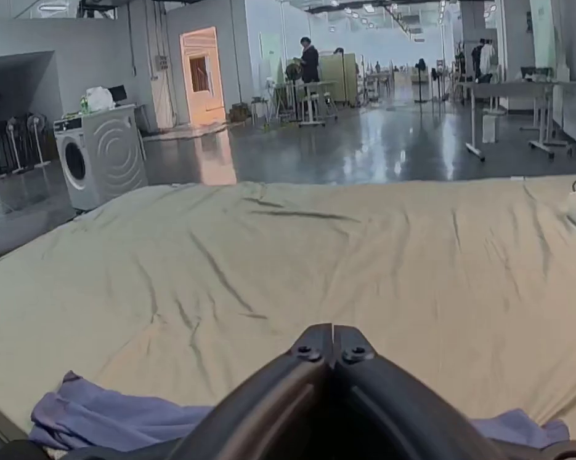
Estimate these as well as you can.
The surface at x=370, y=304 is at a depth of 59.8 centimetres.
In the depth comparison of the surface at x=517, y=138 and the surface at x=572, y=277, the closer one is the surface at x=572, y=277.
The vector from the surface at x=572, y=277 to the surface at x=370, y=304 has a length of 40.4 centimetres.
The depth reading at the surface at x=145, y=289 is 72.9 centimetres.
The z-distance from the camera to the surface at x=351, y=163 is 343.5 centimetres.
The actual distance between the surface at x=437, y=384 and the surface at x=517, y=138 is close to 418.7 centimetres.
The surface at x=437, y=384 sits 41.3 centimetres from the camera.
